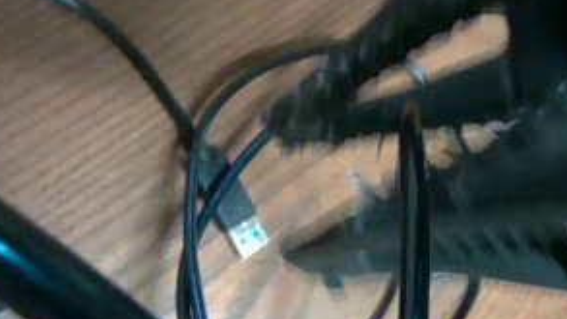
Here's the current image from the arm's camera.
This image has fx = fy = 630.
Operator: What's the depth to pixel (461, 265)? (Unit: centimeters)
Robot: Looks like 13.5 centimeters.
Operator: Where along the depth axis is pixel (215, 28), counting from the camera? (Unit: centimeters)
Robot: I'd estimate 25.5 centimeters.
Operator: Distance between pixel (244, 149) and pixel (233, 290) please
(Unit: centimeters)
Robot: 5.5 centimeters
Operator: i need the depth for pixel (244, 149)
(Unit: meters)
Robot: The camera is 0.254 meters from pixel (244, 149).
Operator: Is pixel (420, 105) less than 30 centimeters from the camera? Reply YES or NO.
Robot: YES
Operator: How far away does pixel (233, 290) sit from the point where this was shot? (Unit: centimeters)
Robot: Roughly 24.7 centimeters.
